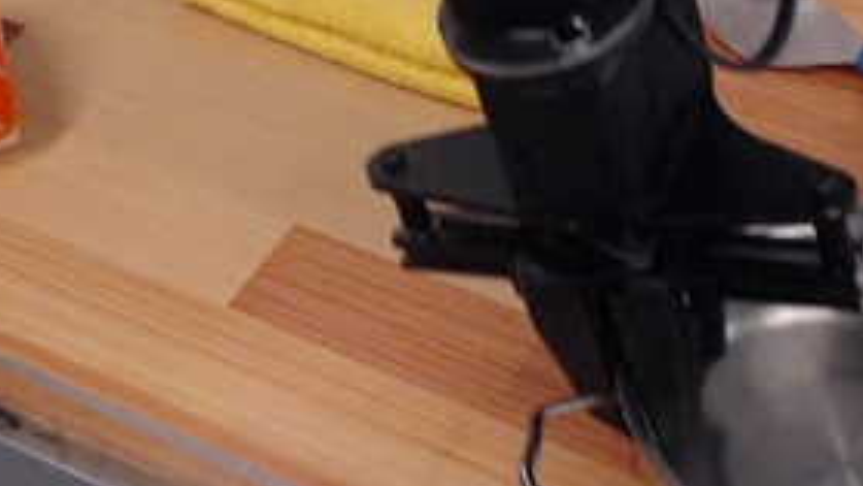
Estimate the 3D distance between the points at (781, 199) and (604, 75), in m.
0.04
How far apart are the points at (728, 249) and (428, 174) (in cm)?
6.3
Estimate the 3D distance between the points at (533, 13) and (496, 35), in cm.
0.9
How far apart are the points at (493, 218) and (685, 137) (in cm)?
4.9
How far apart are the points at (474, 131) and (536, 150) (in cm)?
3.8
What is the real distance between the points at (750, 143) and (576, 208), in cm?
3.6
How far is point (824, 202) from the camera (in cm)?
35.1
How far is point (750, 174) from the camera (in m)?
0.36
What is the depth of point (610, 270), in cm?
38.5
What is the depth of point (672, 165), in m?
0.37
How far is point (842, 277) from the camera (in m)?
0.36
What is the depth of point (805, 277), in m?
0.36
